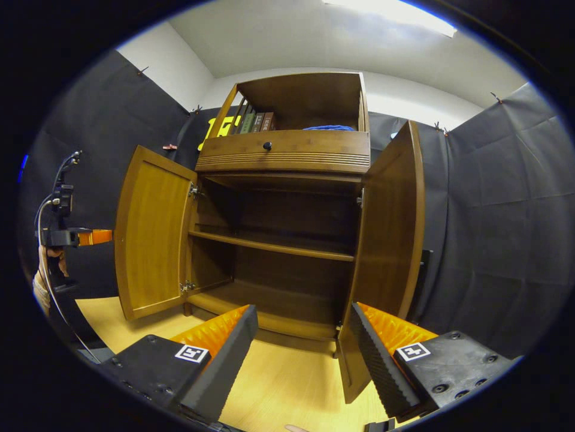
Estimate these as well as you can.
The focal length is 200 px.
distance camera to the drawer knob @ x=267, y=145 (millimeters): 526
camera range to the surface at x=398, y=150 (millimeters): 227
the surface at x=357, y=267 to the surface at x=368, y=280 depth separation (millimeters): 112
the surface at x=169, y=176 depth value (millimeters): 489
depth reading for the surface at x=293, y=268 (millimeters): 867
